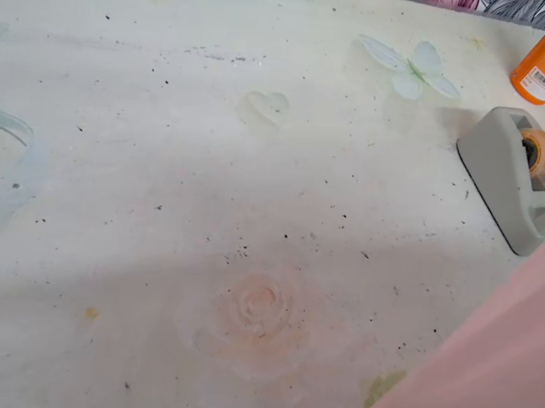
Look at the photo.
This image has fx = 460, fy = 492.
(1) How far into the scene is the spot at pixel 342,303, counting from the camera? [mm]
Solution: 285 mm
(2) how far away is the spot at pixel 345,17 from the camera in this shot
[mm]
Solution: 472 mm
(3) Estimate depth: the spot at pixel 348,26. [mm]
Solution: 465 mm
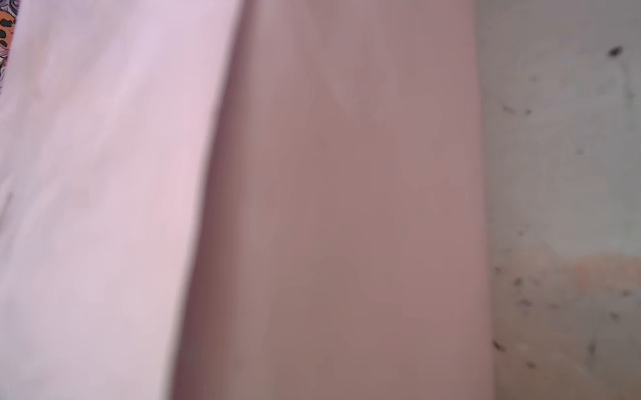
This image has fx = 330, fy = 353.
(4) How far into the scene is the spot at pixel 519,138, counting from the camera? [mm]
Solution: 84 mm
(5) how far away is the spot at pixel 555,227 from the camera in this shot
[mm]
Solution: 76 mm
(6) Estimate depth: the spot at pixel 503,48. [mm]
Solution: 91 mm
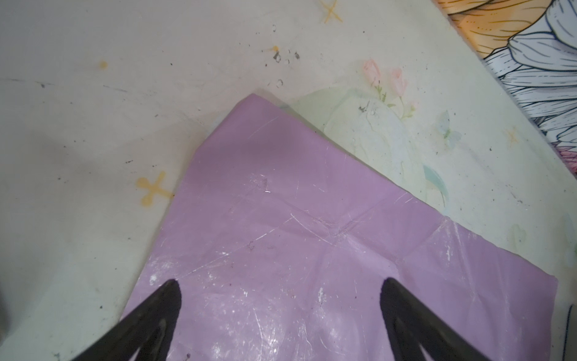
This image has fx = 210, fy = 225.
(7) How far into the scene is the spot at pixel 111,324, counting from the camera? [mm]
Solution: 127 mm
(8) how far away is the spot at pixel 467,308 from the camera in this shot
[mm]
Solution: 259 mm
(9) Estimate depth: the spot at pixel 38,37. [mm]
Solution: 117 mm
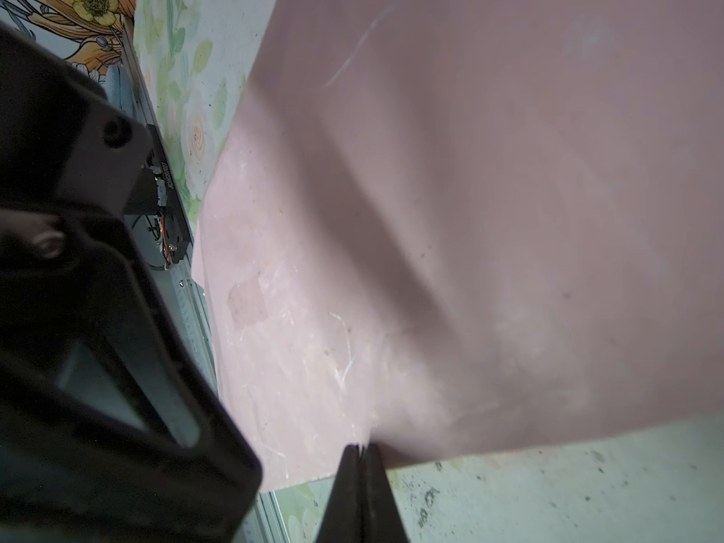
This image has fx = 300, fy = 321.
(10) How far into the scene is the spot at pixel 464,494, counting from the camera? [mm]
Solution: 157 mm
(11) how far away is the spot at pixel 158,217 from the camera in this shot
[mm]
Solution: 442 mm
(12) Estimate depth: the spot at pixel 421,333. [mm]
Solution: 74 mm
